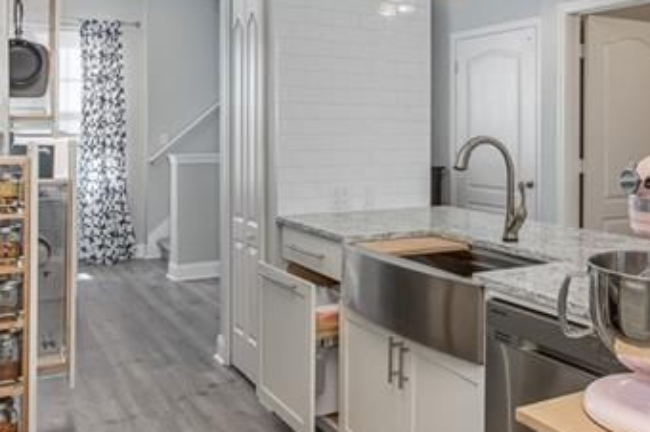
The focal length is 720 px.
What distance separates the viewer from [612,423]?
1150 millimetres

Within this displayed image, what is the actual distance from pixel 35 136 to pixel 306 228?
1.56 meters

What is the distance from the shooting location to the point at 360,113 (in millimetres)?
3587

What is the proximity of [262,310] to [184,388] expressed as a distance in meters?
0.84

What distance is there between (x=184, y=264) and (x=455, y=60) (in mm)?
2851

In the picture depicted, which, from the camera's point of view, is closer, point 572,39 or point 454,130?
point 572,39

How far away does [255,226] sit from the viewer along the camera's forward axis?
12.0 feet

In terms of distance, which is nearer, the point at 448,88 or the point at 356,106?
the point at 356,106

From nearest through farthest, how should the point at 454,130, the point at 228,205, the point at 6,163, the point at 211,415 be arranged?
the point at 6,163, the point at 211,415, the point at 228,205, the point at 454,130

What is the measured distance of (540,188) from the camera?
4699 mm

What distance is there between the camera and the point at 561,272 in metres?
2.03

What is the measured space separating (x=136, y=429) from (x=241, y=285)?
867 mm

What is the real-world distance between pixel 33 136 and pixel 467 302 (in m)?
2.60

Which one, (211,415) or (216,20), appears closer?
(211,415)

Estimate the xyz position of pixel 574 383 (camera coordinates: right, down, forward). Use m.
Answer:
(0.58, 0.38, 1.70)

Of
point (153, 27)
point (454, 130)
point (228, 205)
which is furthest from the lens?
point (153, 27)

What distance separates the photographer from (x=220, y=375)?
12.9 feet

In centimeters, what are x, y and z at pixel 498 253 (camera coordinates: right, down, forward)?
(62, 12, 258)

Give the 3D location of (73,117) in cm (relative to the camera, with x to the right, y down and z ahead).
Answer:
(-250, -101, 729)

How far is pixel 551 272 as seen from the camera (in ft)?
6.62

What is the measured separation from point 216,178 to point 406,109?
293 cm

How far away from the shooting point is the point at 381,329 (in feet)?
8.26

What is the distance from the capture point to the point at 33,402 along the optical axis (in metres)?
2.40
